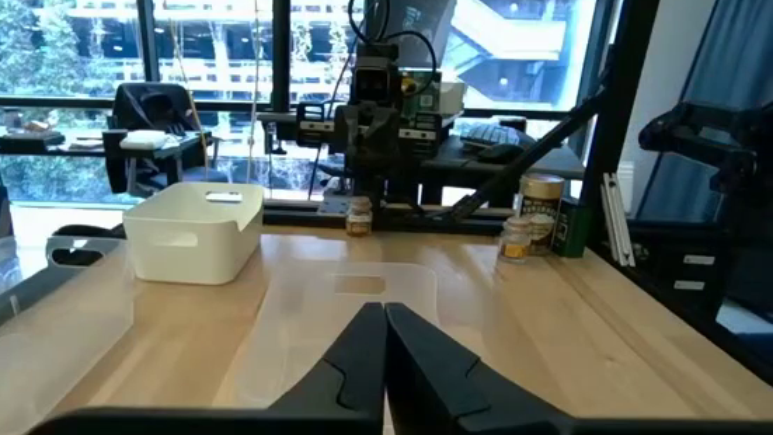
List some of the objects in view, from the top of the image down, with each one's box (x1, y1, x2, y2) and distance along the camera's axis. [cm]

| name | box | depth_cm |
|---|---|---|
| black office chair | [107, 83, 229, 195] | 289.9 |
| computer mouse | [476, 145, 525, 164] | 102.2 |
| brown canister | [519, 174, 564, 255] | 63.8 |
| green can | [553, 198, 592, 258] | 64.6 |
| small spice jar | [498, 216, 532, 264] | 62.3 |
| clear plastic bin | [234, 261, 438, 407] | 50.3 |

